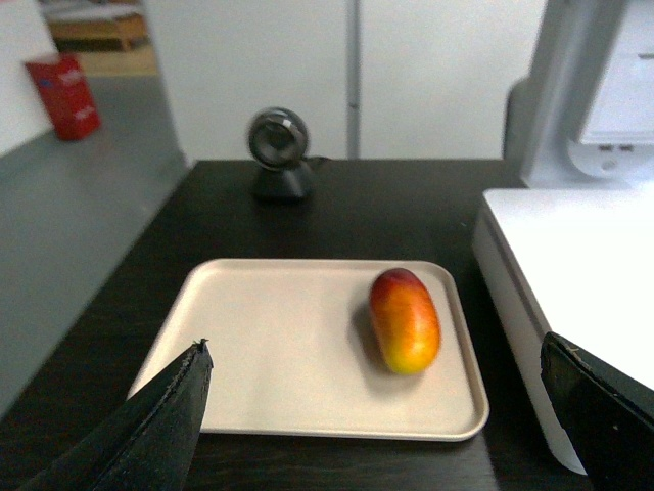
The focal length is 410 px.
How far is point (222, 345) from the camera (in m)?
0.41
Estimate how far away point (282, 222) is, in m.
0.58
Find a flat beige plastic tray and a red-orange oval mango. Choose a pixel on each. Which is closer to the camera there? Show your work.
Flat beige plastic tray: pixel (255, 349), depth ≈ 40.3 cm
Red-orange oval mango: pixel (405, 319), depth ≈ 35.9 cm
Comparison: 35.9 < 40.3
Answer: red-orange oval mango
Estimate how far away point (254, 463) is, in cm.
31.6
